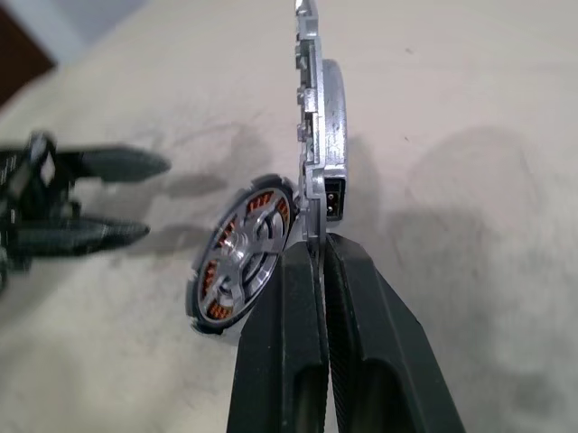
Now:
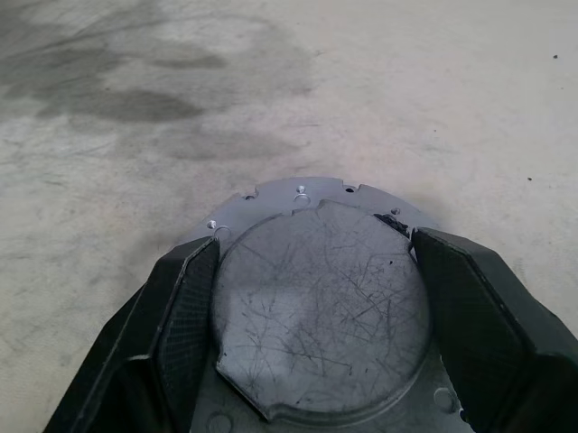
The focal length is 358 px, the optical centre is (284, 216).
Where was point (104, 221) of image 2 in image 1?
hidden
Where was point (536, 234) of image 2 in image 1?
[445, 176]
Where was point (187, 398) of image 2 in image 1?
on the gripper
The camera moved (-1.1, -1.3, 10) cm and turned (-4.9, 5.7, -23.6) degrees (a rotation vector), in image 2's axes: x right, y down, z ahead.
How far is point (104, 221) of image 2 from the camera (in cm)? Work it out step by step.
Match in image 1: hidden, so can't triangulate
Depth ≈ 15.1 cm
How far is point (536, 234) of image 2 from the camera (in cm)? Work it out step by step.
Match in image 1: (445, 176)
Lens distortion: small
Corrected for the turn = (445, 176) rotated by (4.9, -5.7, 23.6) degrees = (414, 207)
Disparity in x = 414 − 536 = -122 px
Pixels from centre = 414 − 284 = 130 px
Depth = (focal length × move right − pixels from centre × move ahead) / disparity = (358 × (-1.1) − 130 × 10) / (-122) = (-393.8 − 1300) / (-122) = -1693.8 / (-122) = 13.9 cm
